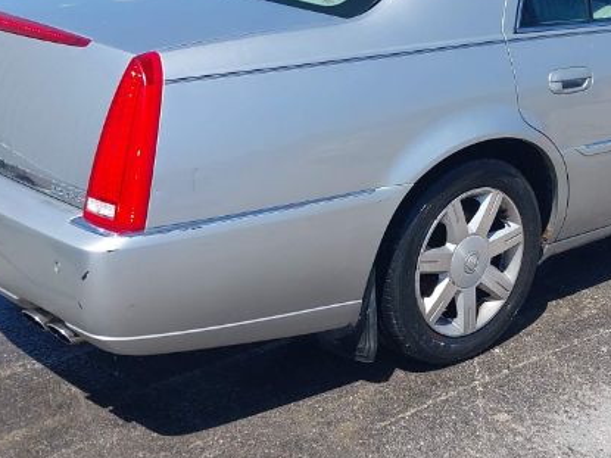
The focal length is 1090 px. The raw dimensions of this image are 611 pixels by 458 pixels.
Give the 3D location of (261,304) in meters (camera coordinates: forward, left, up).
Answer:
(3.18, 0.12, -0.22)

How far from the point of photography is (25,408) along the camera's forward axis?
355cm

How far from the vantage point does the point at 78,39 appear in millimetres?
3095

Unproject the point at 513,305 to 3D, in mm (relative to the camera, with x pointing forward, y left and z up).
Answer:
(3933, -755, -280)

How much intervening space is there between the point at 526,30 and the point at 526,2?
0.11 metres

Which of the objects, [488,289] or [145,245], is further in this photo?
[488,289]

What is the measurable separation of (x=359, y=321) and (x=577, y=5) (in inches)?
56.9

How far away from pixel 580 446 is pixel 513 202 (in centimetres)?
89

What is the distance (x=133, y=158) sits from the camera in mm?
2882

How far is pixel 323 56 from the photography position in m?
3.14

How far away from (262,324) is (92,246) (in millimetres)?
596

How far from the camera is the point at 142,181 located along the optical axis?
2.88m

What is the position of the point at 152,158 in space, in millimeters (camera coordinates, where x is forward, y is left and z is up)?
(2873, 394, 184)

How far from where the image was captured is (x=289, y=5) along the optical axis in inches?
135

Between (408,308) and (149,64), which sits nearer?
(149,64)

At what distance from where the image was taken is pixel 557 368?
12.6 feet

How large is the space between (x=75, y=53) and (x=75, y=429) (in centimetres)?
115

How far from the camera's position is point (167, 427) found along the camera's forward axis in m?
3.44

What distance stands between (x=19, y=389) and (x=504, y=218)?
1.72 meters

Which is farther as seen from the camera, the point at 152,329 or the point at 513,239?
the point at 513,239

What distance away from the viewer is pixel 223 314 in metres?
3.12
